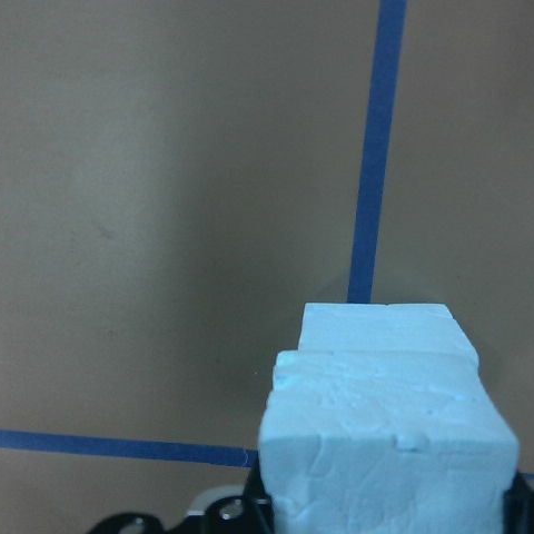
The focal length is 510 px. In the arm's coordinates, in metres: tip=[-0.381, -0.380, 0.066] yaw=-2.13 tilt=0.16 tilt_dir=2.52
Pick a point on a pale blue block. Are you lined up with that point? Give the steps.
Pale blue block: pixel (387, 445)
Going straight down, the gripper lands at: (374, 453)
Offset right in the image ≈ 0.000 m
Offset up in the image ≈ 0.022 m
Image right, in the arm's axes = (cos(yaw), sin(yaw)) = (cos(-2.13), sin(-2.13)) = (-0.531, -0.848)
Image up, in the arm's axes = (-sin(yaw), cos(yaw)) = (0.848, -0.531)
Move = offset right × image right + offset up × image up = 0.000 × (-0.531, -0.848) + 0.022 × (0.848, -0.531) = (0.019, -0.012) m
Target = tip + move = (-0.381, -0.380) + (0.019, -0.012) = (-0.362, -0.392) m
Length of the move = √(0.019² + (-0.012)²) = 0.022 m
Lined up (within 0.02 m)? 0.022 ≥ 0.02, so no
